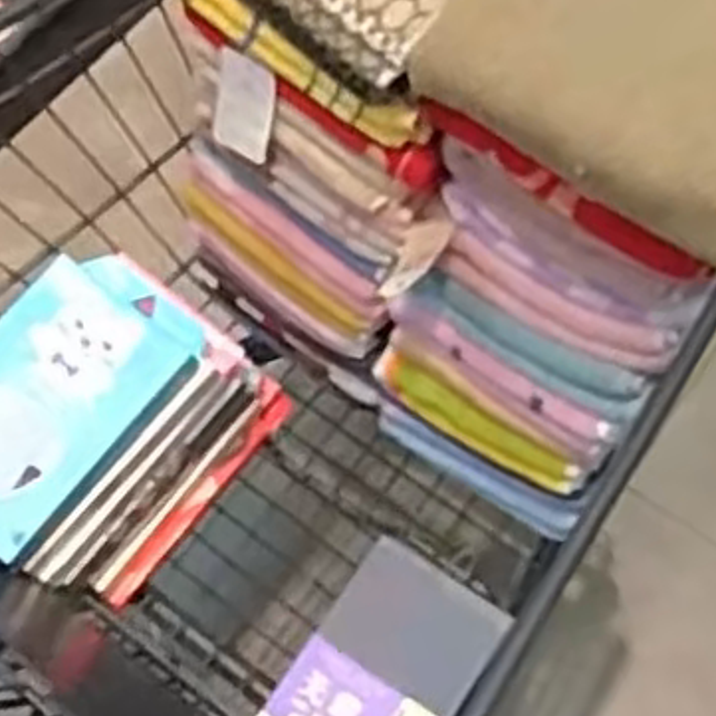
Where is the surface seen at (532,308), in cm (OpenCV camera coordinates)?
(10.7, -3.1, 77.9)

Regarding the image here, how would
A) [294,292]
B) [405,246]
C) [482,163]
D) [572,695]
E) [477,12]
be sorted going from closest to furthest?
1. [477,12]
2. [482,163]
3. [405,246]
4. [294,292]
5. [572,695]

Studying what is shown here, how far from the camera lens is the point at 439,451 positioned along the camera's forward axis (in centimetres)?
95.6

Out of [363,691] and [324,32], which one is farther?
[363,691]

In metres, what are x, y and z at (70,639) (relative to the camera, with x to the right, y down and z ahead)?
(-0.201, 0.197, 0.891)

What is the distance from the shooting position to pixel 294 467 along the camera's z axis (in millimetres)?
991

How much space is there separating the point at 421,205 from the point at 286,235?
117mm

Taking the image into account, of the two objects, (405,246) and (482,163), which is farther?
(405,246)

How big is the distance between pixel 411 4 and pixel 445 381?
11.16 inches

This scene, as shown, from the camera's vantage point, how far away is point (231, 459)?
965mm

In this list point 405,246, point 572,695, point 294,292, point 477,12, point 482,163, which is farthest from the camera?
point 572,695

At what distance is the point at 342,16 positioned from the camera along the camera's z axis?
668 millimetres

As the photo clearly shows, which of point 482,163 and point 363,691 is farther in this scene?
point 363,691

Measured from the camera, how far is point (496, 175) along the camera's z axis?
72.4cm

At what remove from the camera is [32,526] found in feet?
2.592

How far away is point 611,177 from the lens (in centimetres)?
62.6

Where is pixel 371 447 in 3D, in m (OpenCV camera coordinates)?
(0.011, 0.068, 0.976)

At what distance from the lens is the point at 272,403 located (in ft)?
3.244

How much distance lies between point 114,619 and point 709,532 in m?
0.759

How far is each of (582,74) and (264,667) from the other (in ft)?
1.715

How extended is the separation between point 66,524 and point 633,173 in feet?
1.402

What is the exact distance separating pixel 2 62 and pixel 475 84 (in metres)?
1.009

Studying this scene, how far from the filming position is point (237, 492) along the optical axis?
97.0 cm
